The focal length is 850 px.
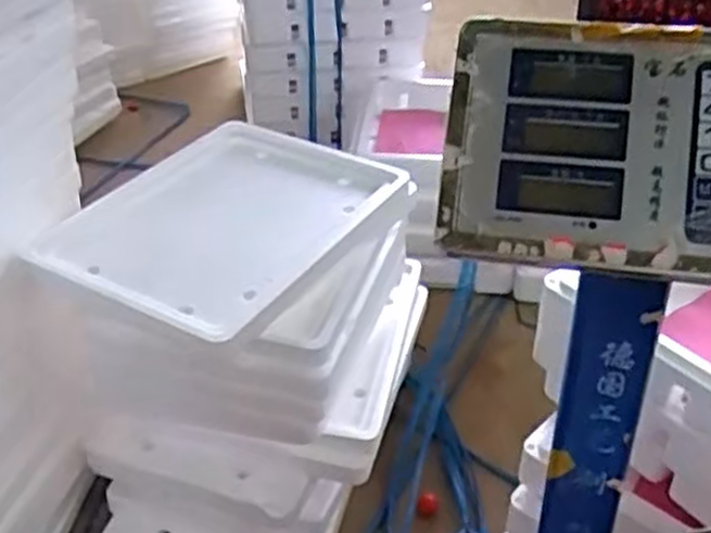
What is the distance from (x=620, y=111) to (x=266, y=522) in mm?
665

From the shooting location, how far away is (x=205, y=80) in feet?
7.872

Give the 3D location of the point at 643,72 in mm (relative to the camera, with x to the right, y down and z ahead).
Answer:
(172, -116, 506)

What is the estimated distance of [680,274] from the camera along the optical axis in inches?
19.22

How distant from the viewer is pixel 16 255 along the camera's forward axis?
85.4cm

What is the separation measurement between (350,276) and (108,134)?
1.479 meters

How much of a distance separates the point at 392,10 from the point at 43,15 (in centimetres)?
95.3

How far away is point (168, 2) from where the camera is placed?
2.328m

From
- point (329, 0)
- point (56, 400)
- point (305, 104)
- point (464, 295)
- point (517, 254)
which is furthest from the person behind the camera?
point (305, 104)

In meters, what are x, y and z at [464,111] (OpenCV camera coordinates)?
(0.067, -0.095, 0.521)

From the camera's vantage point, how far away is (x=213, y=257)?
2.902 ft

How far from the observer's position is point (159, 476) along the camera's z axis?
1010mm

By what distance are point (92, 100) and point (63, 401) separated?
1.153 metres

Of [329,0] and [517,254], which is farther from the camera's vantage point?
[329,0]

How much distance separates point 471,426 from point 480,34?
2.820 feet

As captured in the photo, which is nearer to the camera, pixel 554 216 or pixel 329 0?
pixel 554 216

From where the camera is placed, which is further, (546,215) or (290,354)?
(290,354)

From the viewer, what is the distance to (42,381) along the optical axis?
911 mm

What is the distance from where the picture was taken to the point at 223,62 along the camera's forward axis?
2.460m

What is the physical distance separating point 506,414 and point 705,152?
2.762 feet

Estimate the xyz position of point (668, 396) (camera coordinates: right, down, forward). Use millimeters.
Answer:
(298, 124, 818)

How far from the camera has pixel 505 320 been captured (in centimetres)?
145.5

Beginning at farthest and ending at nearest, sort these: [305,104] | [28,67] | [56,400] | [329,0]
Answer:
1. [305,104]
2. [329,0]
3. [56,400]
4. [28,67]
